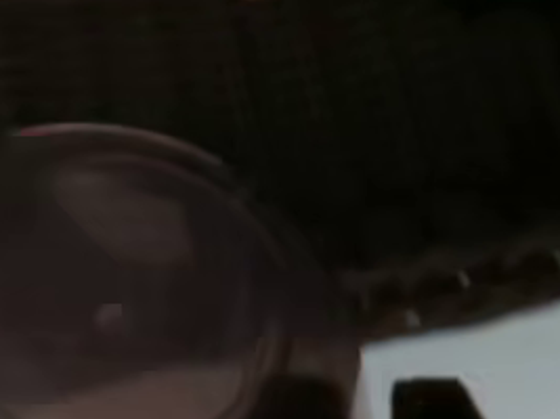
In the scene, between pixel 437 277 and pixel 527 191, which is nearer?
pixel 437 277

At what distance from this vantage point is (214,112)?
0.331 meters

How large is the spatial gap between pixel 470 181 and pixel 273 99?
0.055 m

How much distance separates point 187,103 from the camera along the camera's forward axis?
0.332m

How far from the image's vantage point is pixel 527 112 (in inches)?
12.73

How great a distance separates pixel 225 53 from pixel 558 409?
0.409 feet

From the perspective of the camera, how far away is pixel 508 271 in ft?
0.721

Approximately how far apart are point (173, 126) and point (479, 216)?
0.271ft

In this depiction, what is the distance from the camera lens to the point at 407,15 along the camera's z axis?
0.327 metres

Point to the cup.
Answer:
[105, 300]

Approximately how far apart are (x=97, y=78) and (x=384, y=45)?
0.076 metres

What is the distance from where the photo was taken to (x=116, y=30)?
0.335 m

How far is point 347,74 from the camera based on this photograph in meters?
0.328

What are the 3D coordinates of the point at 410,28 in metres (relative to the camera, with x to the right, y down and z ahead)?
(0.034, -0.047, 0.327)

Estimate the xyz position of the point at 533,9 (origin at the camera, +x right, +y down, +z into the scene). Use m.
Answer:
(0.064, -0.051, 0.318)

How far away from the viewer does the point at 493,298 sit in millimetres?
218

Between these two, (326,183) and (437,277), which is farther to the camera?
(326,183)
